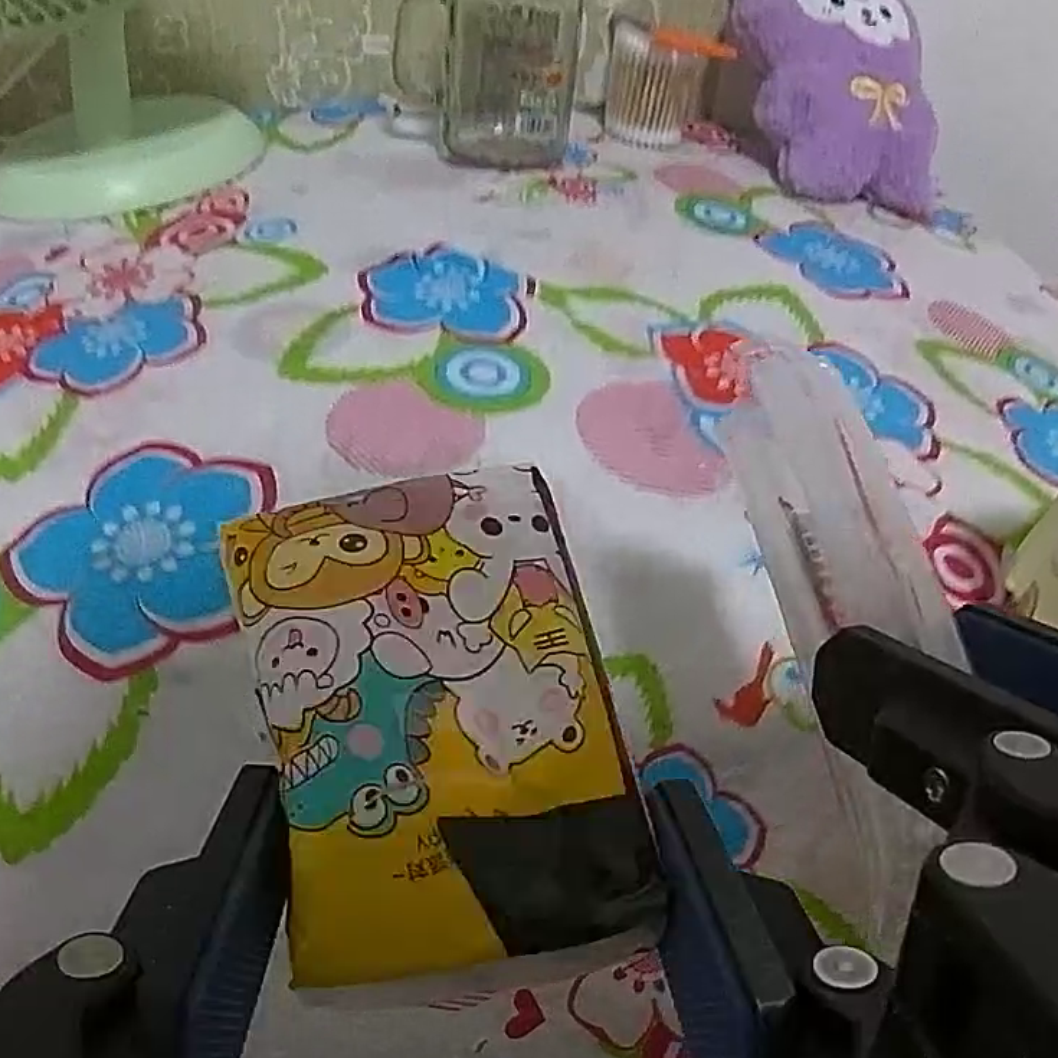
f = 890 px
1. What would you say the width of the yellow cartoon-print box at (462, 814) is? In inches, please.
1.7 inches, roughly.
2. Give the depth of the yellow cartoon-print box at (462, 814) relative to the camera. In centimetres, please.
Depth: 10.3 centimetres.
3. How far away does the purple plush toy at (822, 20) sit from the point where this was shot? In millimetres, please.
The camera is 455 millimetres from the purple plush toy at (822, 20).
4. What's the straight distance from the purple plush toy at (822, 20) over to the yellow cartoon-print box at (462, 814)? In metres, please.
Looks like 0.566 metres.
